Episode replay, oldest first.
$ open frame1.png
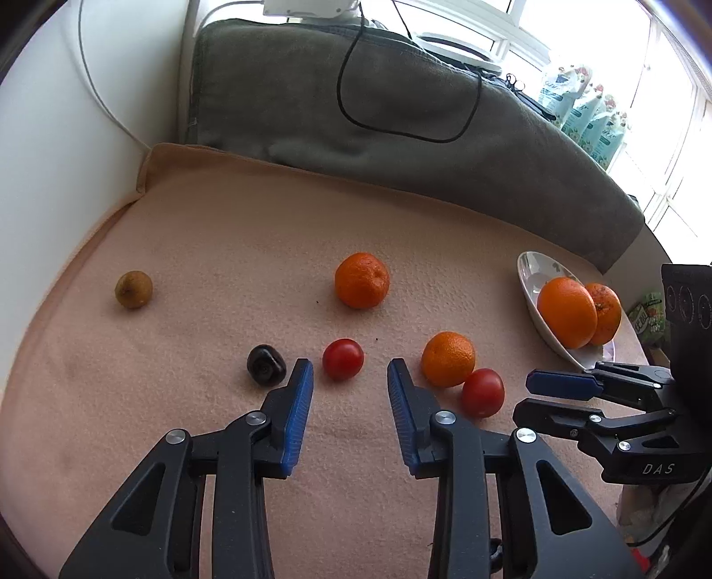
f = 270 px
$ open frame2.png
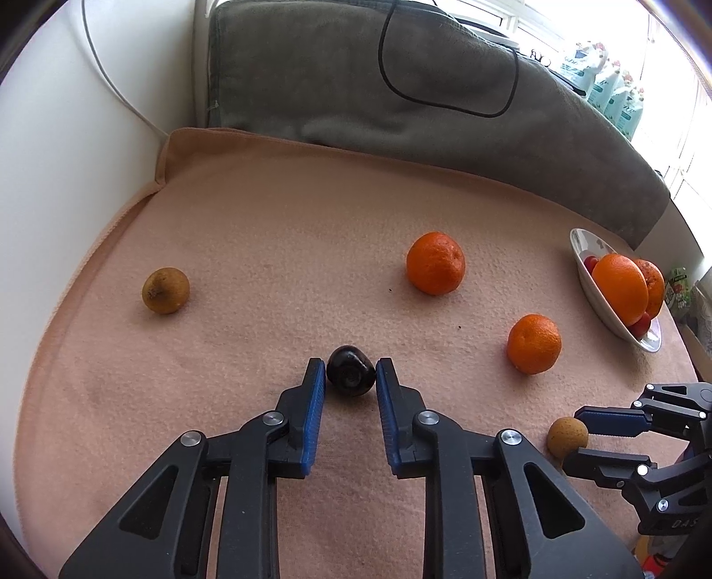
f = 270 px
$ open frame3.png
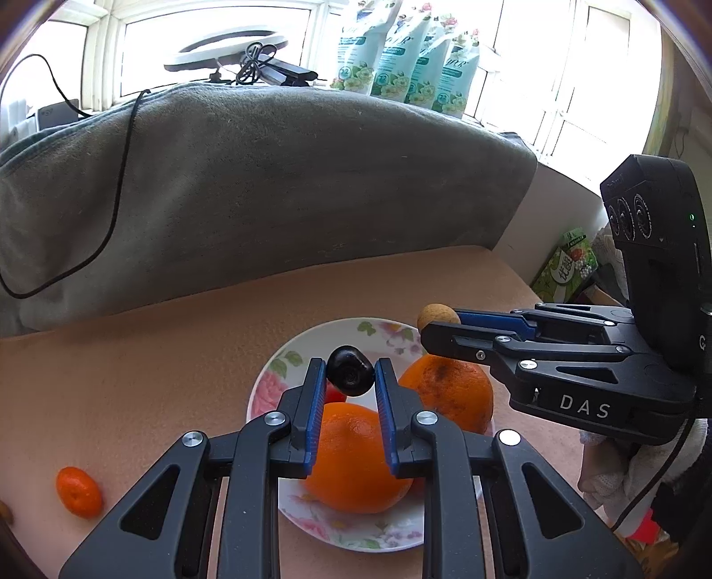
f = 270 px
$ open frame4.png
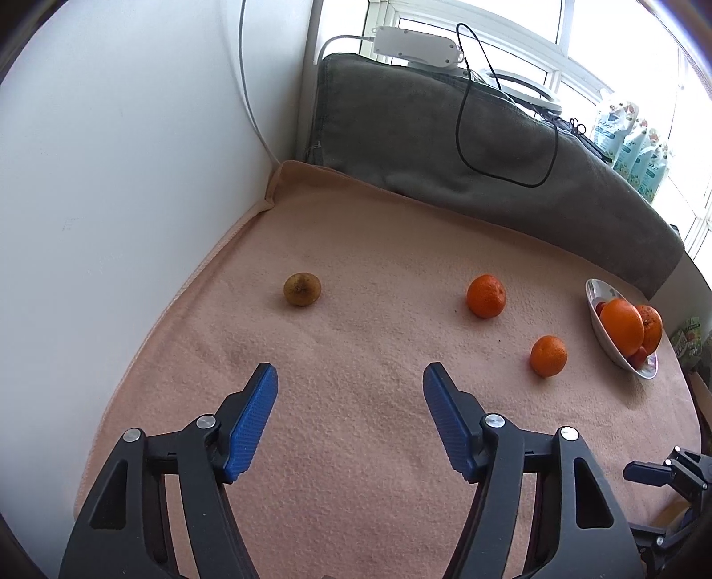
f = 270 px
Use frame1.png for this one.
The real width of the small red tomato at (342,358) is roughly 2.6 cm.
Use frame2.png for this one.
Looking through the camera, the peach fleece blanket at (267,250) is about 18.0 cm away.
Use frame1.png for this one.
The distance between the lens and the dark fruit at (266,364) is 14.0 cm.
